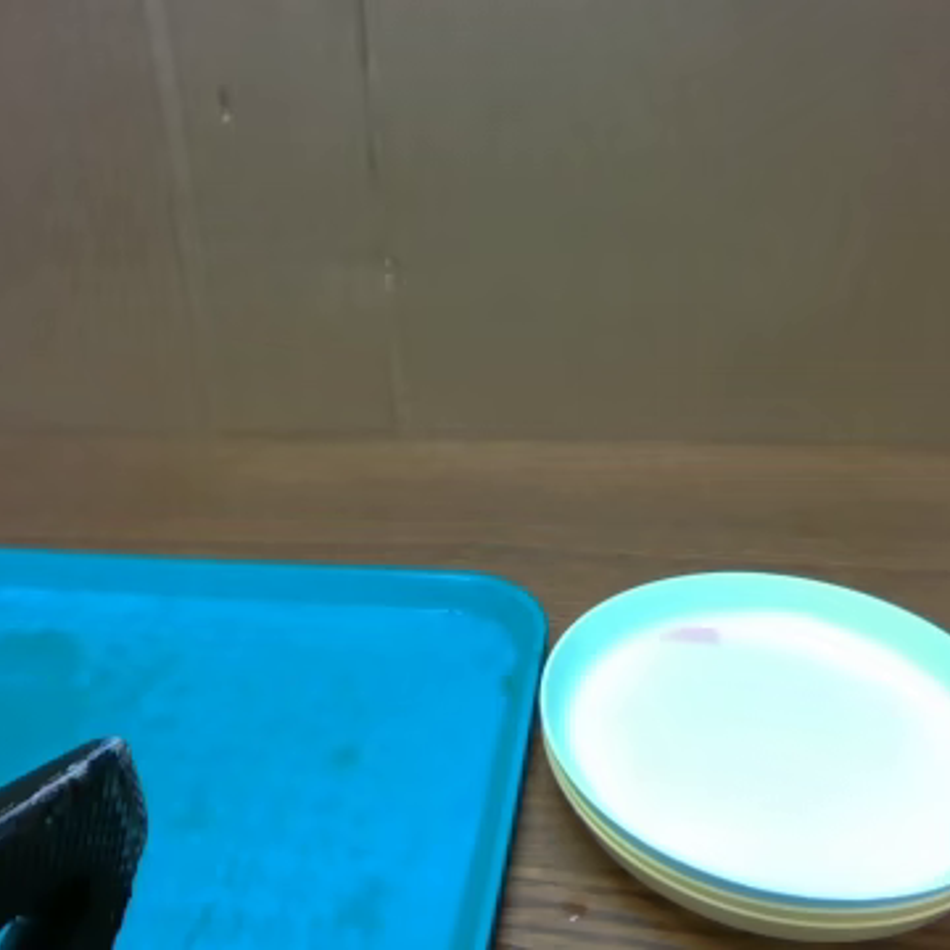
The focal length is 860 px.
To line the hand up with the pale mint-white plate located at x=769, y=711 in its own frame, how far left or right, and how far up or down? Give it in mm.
93 right, 172 down

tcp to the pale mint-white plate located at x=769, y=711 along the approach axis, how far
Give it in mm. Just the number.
217

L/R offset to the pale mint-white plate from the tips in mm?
93 right

